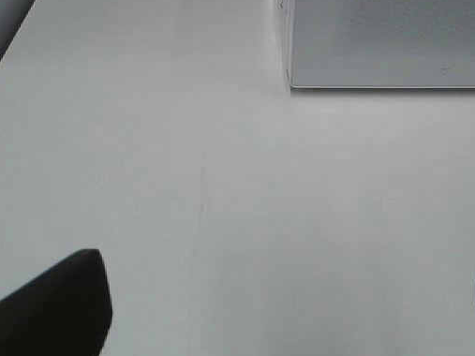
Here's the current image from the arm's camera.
[request] How far should the hand move laterally to line up with the microwave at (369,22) (meters)?
[reply] The lateral move that lines the hand up with the microwave is 0.078 m to the right.
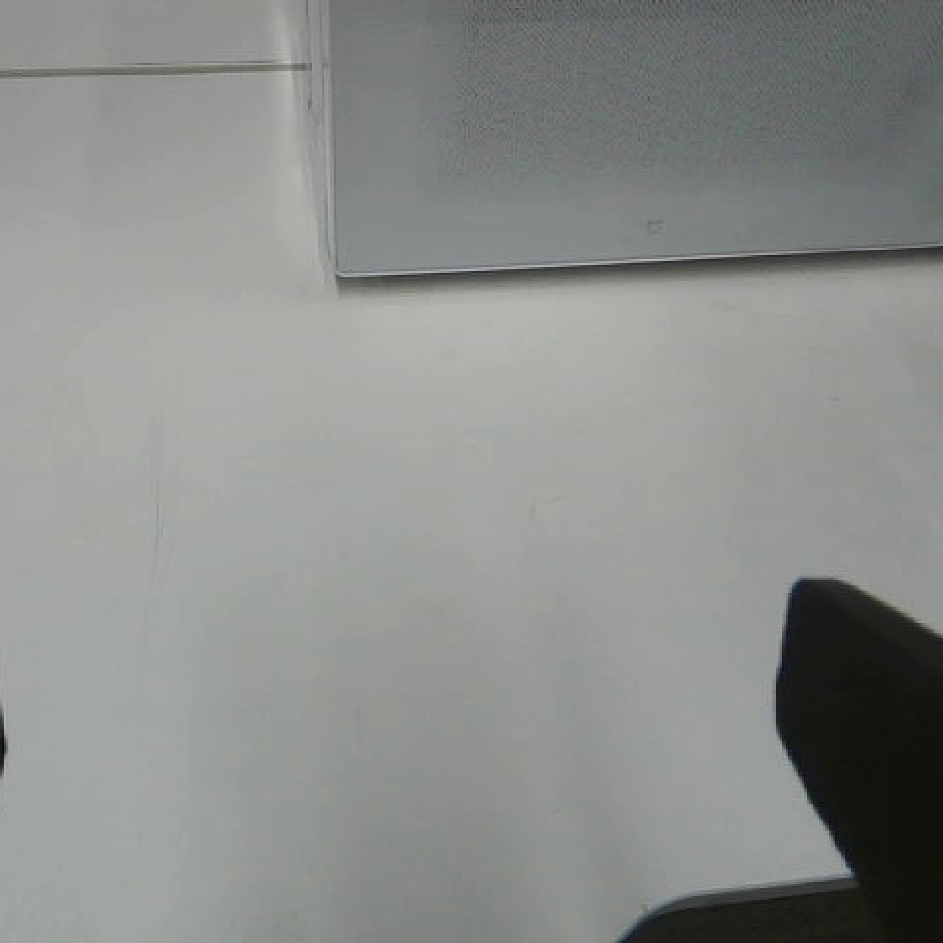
[request] How far should the hand move laterally to line up with the microwave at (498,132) (meters)?
[reply] The lateral move that lines the hand up with the microwave is 0.054 m to the right.
